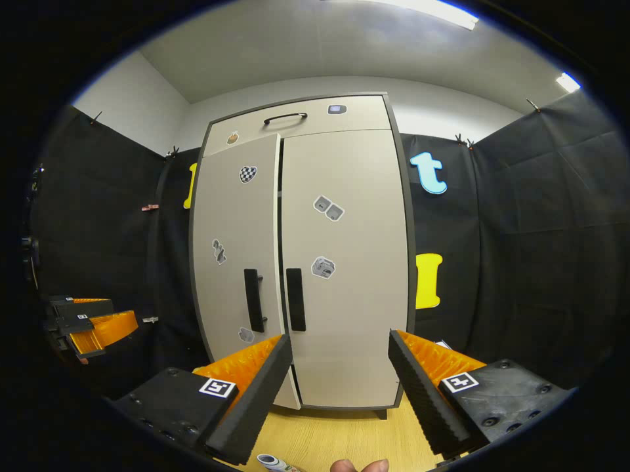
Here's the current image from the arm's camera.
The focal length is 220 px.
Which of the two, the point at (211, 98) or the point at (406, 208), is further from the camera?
The point at (211, 98)
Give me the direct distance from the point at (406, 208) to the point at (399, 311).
Around 9 in
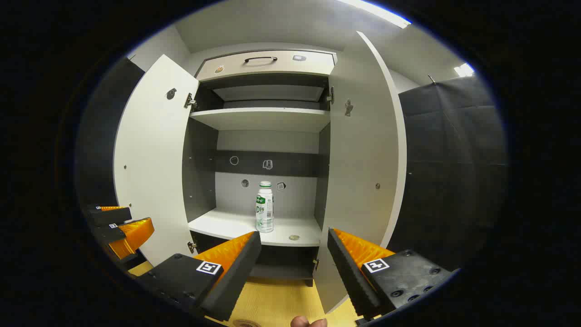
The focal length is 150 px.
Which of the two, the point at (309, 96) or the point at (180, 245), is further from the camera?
The point at (309, 96)
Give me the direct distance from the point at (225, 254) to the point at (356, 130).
Around 11 in
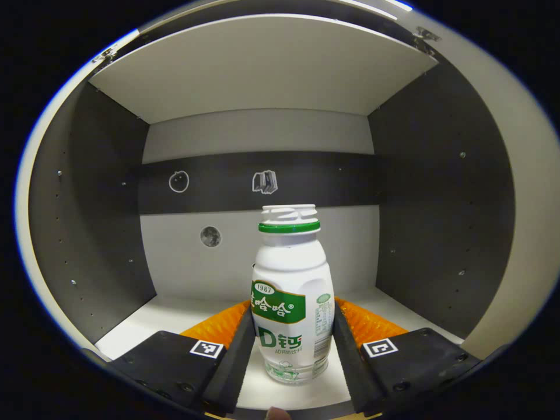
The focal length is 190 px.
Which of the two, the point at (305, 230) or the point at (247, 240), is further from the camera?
The point at (247, 240)
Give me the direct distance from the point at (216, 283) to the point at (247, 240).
Around 5 in
